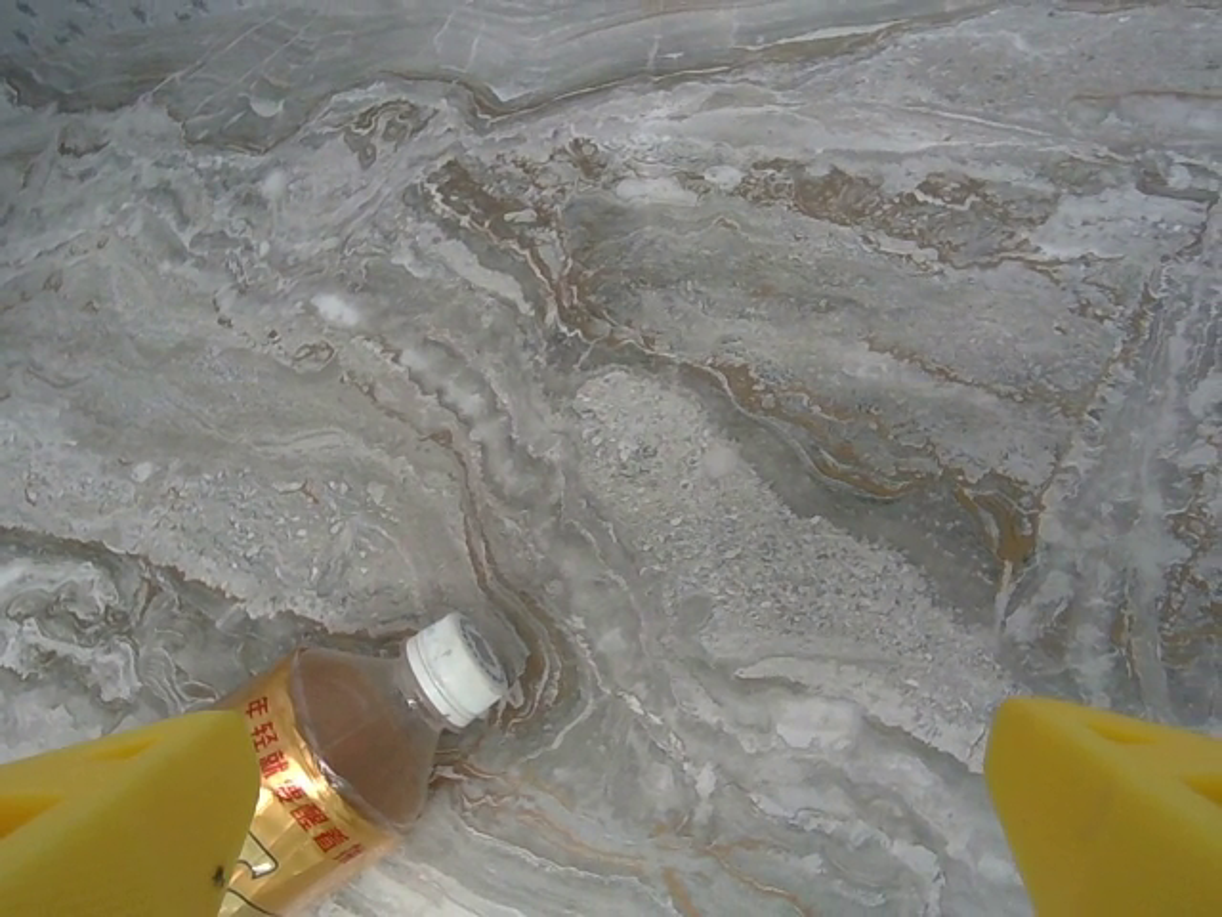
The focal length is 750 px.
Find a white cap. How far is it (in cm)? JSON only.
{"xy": [451, 660], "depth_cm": 21.2}
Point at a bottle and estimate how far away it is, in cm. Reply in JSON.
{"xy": [346, 725], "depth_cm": 20.3}
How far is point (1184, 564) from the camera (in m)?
0.214
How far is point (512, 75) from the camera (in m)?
0.390
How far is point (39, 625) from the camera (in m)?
0.314
